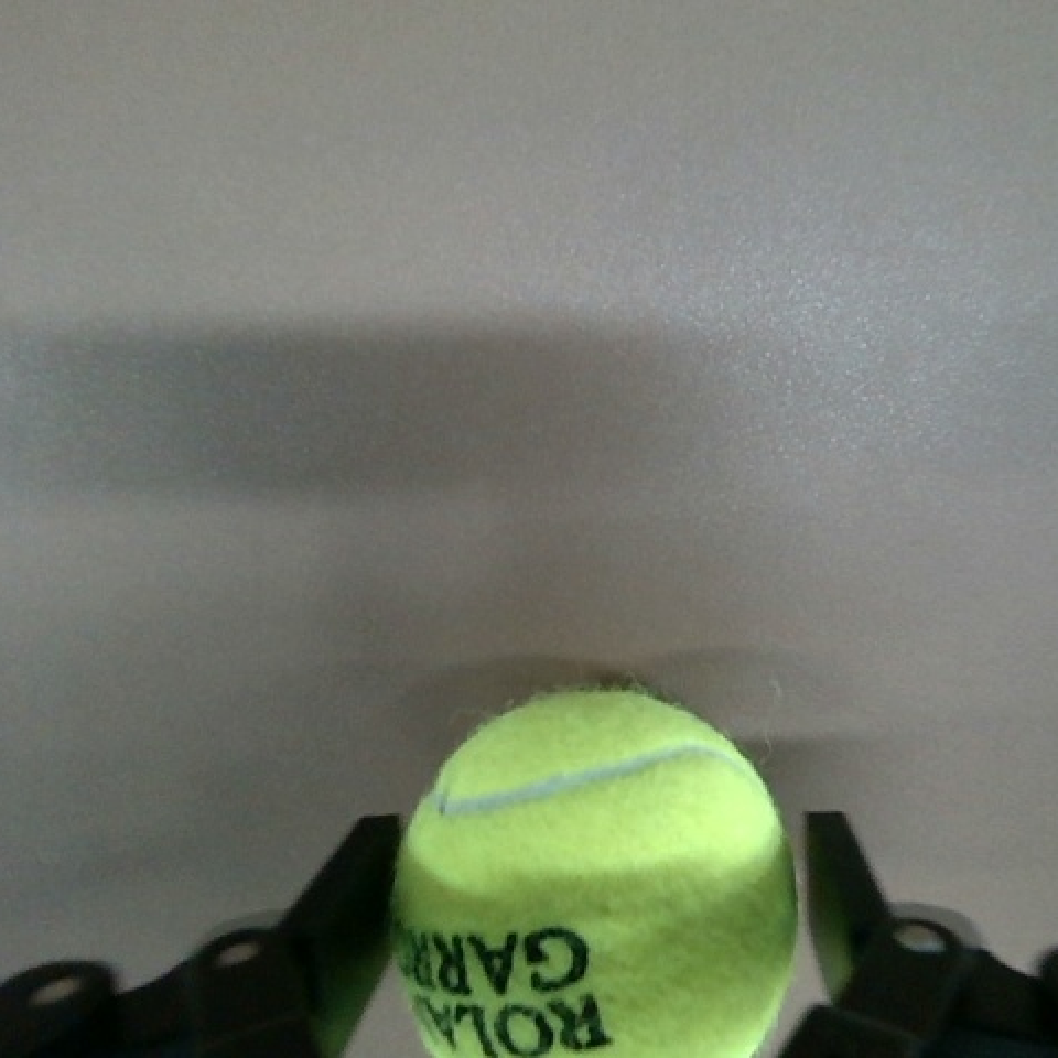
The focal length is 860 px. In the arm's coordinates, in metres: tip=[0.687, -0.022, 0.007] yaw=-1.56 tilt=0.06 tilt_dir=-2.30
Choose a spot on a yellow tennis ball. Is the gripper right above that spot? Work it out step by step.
Yellow tennis ball: pixel (598, 891)
Spot straight below the gripper: (603, 842)
Error right in the picture ≈ 0.000 m
Error up in the picture ≈ 0.019 m, ignoring height (the point only appears below the landing spot because of the viewpoint)
Picture right, in the arm's axes = (cos(yaw), sin(yaw)) = (cos(-1.56), sin(-1.56)) = (0.011, -1.000)
Picture up, in the arm's axes = (-sin(yaw), cos(yaw)) = (1.000, 0.011)
Move = error right · picture right + error up · picture up = 0.000 · (0.011, -1.000) + 0.019 · (1.000, 0.011) = (0.019, 0.000) m
Target = tip + move = (0.687, -0.022) + (0.019, 0.000) = (0.706, -0.022) m
Length of the move = √(0.019² + 0.000²) = 0.019 m
Lined up (within 0.02 m)? 0.019 < 0.02, so yes
